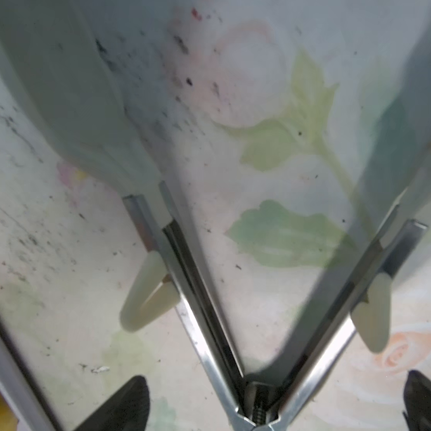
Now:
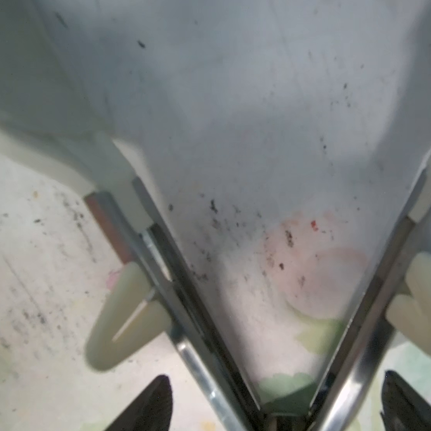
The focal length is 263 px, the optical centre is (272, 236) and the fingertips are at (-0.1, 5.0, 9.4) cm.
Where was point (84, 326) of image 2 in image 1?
[65, 233]
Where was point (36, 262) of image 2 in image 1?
[3, 185]
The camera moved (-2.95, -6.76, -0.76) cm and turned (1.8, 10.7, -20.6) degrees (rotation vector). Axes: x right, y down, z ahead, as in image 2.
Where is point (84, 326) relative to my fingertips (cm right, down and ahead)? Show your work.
Match in image 1: (65, 233)
Lens distortion: small
With the camera's turn undone = (65, 233) rotated by (-1.8, -10.7, 20.6) degrees = (-10, 145)
Parallax in y = 145 - 326 = -181 px
Pixels from centre = 145 - 236 = -91 px
Depth = (focal length · move down - pixels from centre · move ahead) / parallax = (263 · (-6.76) - (-91) · (-0.76)) / (-181) = (-1777.88 - 69.16) / (-181) = -1847.04 / (-181) = 10.2 cm
Right of the camera ≈ -7.3 cm
Down from the camera ≈ 3.2 cm
Offset = (right, down, depth) - fingertips = (-7.3, 3.2, 10.2) - (-0.1, 5.0, 9.4) = (-7.2, -1.8, 0.8) cm
Would closing now pinch that exact spot? no
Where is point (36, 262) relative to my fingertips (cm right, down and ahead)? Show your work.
Match in image 1: (3, 185)
Lens distortion: small
With the camera's turn undone = (3, 185) rotated by (-1.8, -10.7, 20.6) degrees = (-70, 60)
Parallax in y = 60 - 262 = -202 px
Pixels from centre = 60 - 236 = -176 px
Depth = (focal length · move down - pixels from centre · move ahead) / parallax = (263 · (-6.76) - (-176) · (-0.76)) / (-202) = (-1777.88 - 133.76) / (-202) = -1911.64 / (-202) = 9.5 cm
Right of the camera = (x - centre x) · depth / focal length = (36 - 272) · 9.5 / 263 = -8.5 cm
Down from the camera = (y - centre y) · depth / focal length = (262 - 236) · 9.5 / 263 = 0.9 cm
Offset = (right, down, depth) - fingertips = (-8.5, 0.9, 9.5) - (-0.1, 5.0, 9.4) = (-8.4, -4.1, 0.1) cm
Would closing now pinch that exact spot? no
